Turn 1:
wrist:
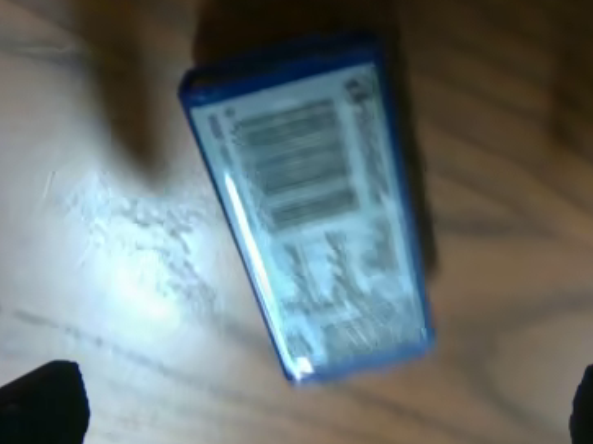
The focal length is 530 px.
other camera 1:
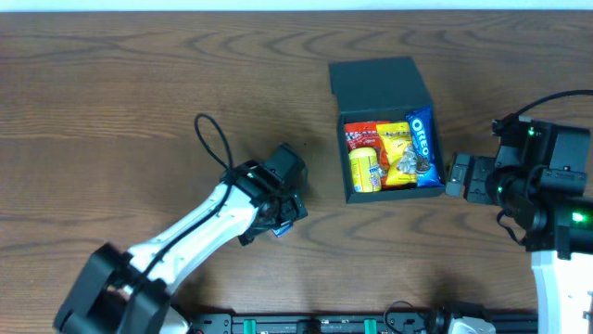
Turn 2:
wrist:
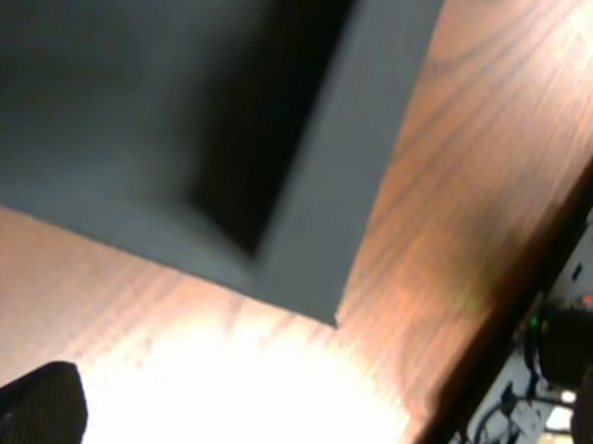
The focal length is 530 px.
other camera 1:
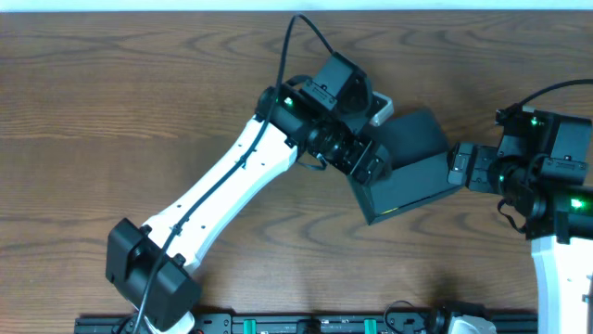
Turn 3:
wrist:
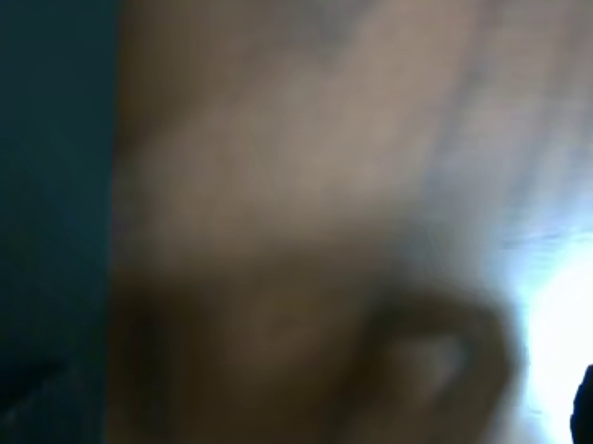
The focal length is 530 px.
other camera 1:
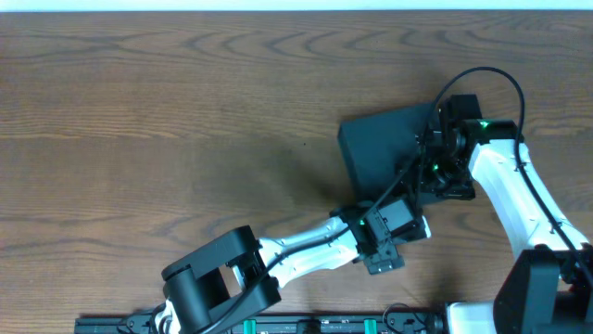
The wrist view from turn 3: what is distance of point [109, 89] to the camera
Approximately 11.7 cm.
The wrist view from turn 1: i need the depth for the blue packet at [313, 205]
About 10.7 cm.
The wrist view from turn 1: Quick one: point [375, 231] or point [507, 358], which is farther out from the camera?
Point [507, 358] is the more distant one.
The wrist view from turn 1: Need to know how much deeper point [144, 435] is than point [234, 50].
Looks like 5.5 cm.
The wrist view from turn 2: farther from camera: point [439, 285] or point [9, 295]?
Point [439, 285] is further away.
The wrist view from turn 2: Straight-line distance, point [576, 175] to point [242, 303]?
roughly 31.5 cm
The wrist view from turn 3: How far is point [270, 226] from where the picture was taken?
11.8 cm from the camera.
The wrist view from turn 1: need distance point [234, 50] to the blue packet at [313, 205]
About 3.8 cm.
